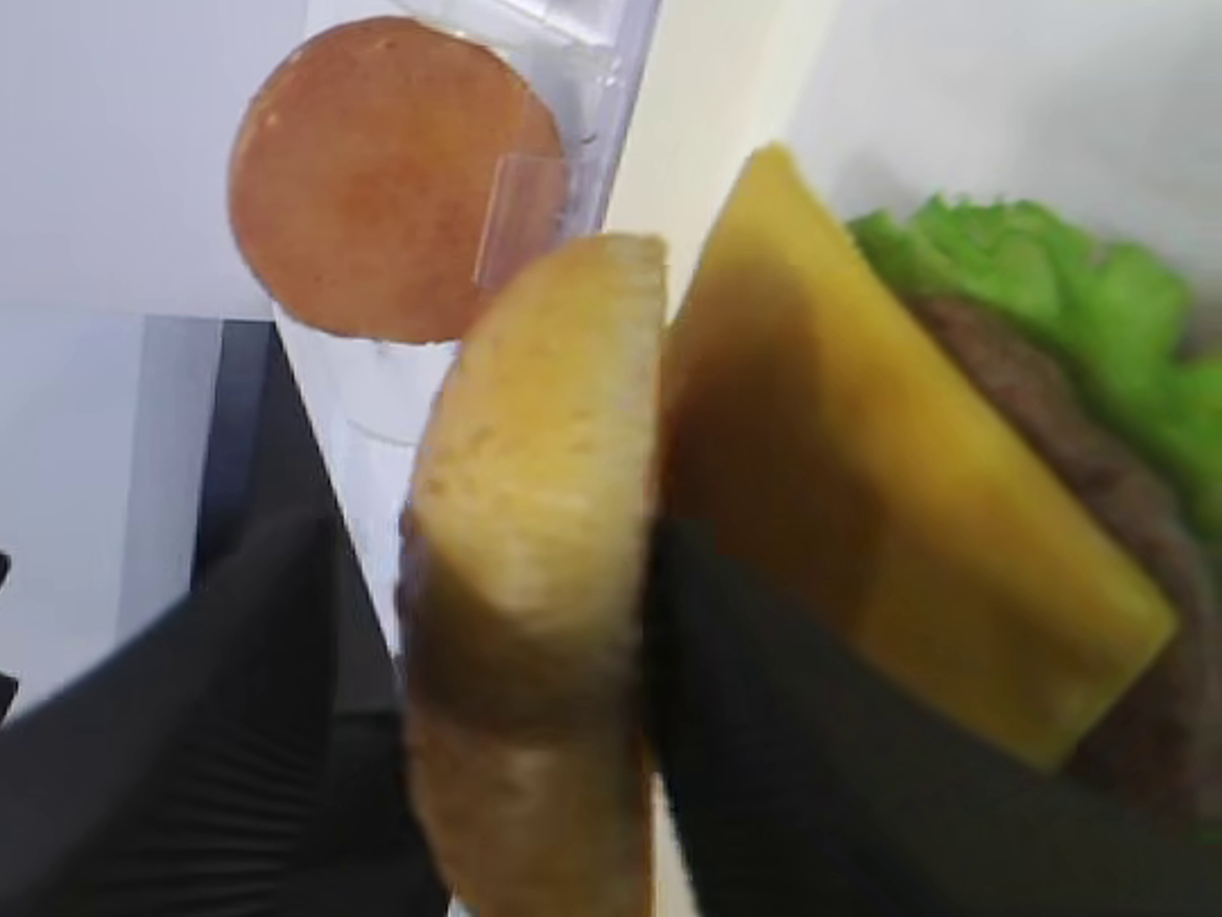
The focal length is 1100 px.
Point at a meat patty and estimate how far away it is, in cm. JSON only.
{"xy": [1089, 463], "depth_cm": 11.7}
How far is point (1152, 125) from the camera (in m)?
0.159
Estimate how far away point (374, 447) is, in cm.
52.8
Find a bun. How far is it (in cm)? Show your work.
Position in the image: (530, 691)
Edges: (402, 571), (642, 577)
Size in pixels = sqrt((642 - 402)^2 + (577 - 571)^2) = 240 px
Physical size: about 2.6 cm
Distance = focal length * physical size / size in pixels = 1100 * 2.6 / 240 = 11.9 cm
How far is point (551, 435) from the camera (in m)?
0.114
